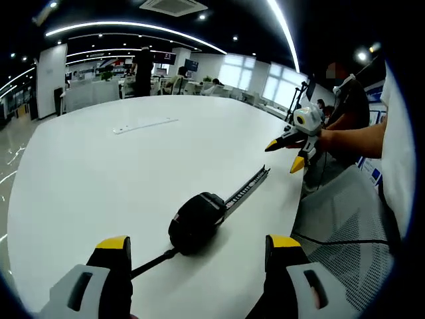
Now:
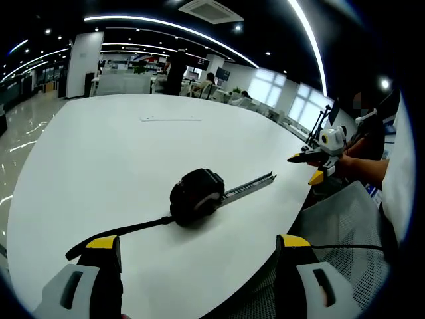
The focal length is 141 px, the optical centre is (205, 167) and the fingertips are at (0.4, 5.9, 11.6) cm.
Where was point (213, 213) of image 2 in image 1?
[216, 232]
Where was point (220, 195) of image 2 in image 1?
[221, 217]
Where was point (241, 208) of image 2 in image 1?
[242, 216]
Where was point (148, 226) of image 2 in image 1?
[153, 265]
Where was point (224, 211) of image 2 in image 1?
[226, 225]
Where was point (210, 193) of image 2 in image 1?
[214, 222]
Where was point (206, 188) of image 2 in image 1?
[207, 216]
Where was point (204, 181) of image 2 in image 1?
[204, 210]
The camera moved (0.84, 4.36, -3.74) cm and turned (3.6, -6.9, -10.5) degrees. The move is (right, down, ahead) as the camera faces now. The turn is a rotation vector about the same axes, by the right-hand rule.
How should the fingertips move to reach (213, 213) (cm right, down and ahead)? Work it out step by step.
Match in image 1: (216, 232)
Lens distortion: too large to triangulate
Depth by eye ≈ 25.3 cm
Right of the camera ≈ 1.6 cm
Down from the camera ≈ 8.7 cm
From the fingertips = (right, down, depth) − fingertips = (1.6, 8.7, 25.3) − (0.4, 5.9, 11.6) = (1.2, 2.8, 13.7) cm
Between the fingers? no
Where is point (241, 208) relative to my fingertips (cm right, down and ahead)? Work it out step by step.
Match in image 1: (242, 216)
Lens distortion: too large to triangulate
Depth by eye ≈ 28.3 cm
Right of the camera ≈ 7.7 cm
Down from the camera ≈ 8.7 cm
From the fingertips = (right, down, depth) − fingertips = (7.7, 8.7, 28.3) − (0.4, 5.9, 11.6) = (7.3, 2.8, 16.7) cm
Between the fingers? no
